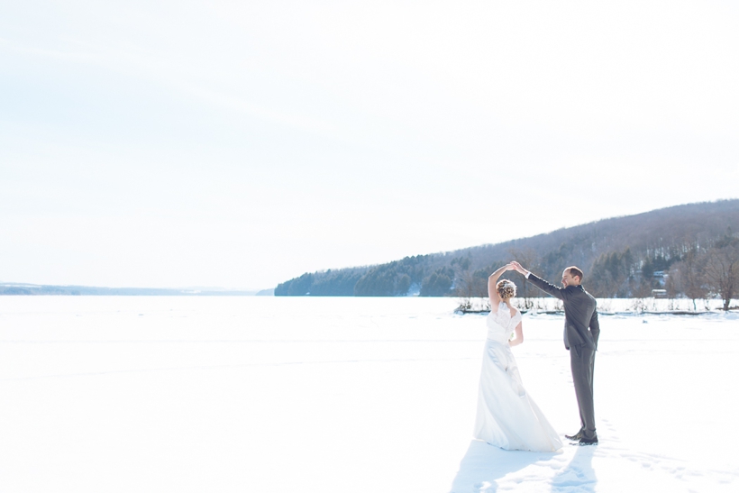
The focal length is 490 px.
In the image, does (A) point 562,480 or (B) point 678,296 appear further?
(B) point 678,296

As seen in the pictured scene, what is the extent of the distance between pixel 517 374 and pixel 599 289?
4235cm

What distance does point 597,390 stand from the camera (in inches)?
325

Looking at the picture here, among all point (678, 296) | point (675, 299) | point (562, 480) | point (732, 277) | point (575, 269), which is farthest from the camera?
point (678, 296)

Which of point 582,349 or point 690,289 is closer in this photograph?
point 582,349

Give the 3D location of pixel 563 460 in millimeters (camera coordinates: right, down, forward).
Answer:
(1896, 2085, 4766)

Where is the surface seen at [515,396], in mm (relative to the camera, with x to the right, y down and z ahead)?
(1550, 1593, 5199)

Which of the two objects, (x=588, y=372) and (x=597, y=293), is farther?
(x=597, y=293)

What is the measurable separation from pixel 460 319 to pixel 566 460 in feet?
89.6

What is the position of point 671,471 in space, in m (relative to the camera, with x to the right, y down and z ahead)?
(2.74, 2.04, 4.43)

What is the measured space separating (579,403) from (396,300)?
67.1 metres

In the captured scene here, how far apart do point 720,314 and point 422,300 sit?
1824 inches

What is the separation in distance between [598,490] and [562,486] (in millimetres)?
274

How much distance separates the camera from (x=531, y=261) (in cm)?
4288

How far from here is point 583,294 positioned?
516 cm

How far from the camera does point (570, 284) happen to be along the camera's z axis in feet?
17.4

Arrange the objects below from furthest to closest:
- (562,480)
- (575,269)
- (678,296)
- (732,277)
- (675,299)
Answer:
(678,296), (675,299), (732,277), (575,269), (562,480)

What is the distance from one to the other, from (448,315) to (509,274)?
4218 cm

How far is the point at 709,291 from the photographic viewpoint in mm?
38031

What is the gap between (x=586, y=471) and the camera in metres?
4.41

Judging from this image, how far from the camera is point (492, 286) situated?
551 centimetres

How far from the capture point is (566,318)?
5.46 metres

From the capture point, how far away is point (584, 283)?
50.0 meters
